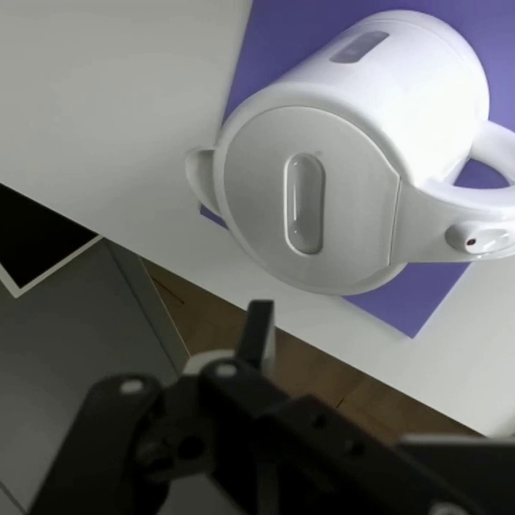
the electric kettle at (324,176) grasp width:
12 centimetres
